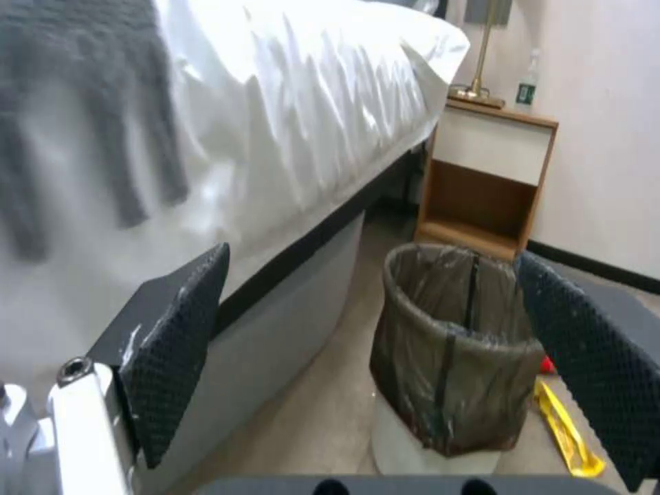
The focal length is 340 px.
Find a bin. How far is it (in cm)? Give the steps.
Location: (451, 358)
Edges: (373, 339), (538, 365)
Apparent size = sqrt((538 - 373)^2 + (365 - 339)^2) = 167 px
True size ≈ 21.1 cm
Distance from the camera = focal length * true size / apparent size = 340 * 21.1 / 167 = 43.0 cm
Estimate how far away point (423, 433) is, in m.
0.431
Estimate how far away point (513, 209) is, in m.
1.320
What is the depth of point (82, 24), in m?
0.199
